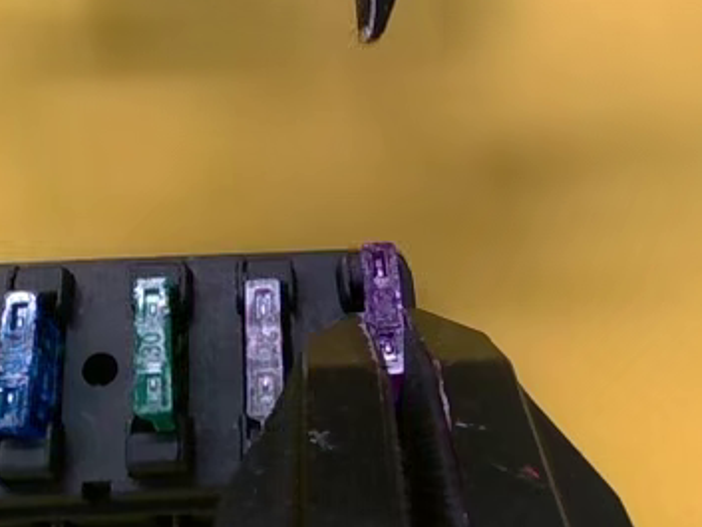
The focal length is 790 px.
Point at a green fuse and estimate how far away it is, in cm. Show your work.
Pixel: (154, 333)
Endpoints: (155, 277), (155, 428)
Apparent span = 428 - 277 = 151 px
True span ≈ 2.0 cm
Distance from the camera = focal length * true span / apparent span = 790 * 2.0 / 151 = 10.5 cm
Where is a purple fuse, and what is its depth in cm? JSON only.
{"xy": [380, 261], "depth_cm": 10.7}
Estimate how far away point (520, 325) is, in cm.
13.4
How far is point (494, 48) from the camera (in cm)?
15.6
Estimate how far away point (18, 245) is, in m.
0.136
